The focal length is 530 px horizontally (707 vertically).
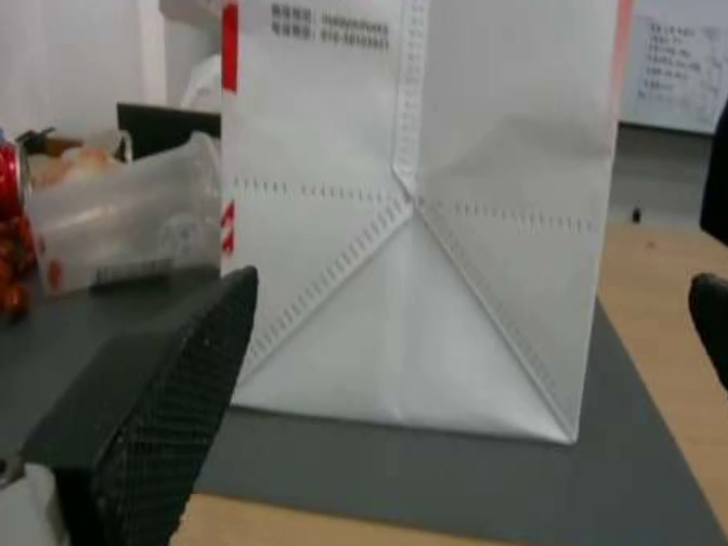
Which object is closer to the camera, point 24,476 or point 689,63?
point 24,476

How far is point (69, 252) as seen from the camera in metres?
0.402

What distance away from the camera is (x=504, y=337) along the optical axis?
0.866 feet

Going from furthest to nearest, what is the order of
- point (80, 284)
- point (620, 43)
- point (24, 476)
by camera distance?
point (80, 284) → point (620, 43) → point (24, 476)

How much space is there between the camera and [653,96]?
7.620 ft

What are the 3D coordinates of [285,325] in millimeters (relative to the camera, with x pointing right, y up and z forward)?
(-39, -20, 278)

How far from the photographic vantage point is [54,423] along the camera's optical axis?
0.081 meters

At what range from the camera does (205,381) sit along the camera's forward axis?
0.332ft

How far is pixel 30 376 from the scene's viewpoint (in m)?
0.315

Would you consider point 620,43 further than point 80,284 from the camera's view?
No

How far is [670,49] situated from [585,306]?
8.283 feet

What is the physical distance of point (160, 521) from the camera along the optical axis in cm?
8.7

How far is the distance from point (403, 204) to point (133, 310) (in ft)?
0.758

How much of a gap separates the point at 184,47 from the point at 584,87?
802mm

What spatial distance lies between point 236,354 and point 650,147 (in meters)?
2.992

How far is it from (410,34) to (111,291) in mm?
286

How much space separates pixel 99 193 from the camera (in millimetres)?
417

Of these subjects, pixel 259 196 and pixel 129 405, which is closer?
pixel 129 405

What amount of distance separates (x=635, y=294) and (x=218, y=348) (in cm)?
50.1

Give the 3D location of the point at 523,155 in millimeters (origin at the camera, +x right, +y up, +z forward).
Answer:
(76, 42, 243)

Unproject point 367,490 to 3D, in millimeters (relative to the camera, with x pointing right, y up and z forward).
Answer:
(3, -75, 244)

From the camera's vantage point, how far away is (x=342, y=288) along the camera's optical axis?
0.888 ft

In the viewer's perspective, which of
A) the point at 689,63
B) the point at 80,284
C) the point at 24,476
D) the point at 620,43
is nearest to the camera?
the point at 24,476
